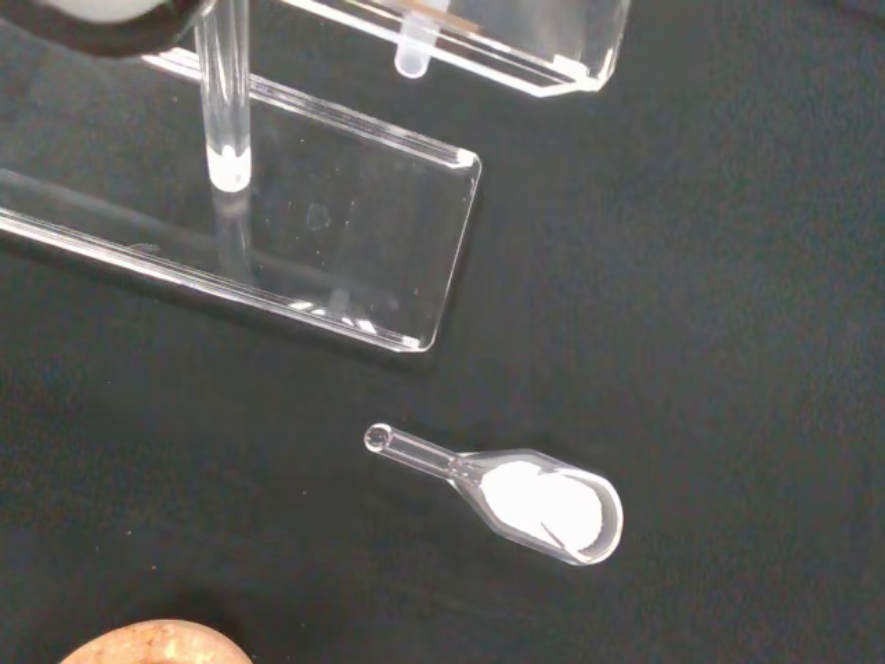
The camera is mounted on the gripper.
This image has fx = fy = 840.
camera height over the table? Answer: About 33.3 centimetres.
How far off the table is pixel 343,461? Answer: About 0.0 centimetres.
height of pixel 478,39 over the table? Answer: About 18.2 centimetres.
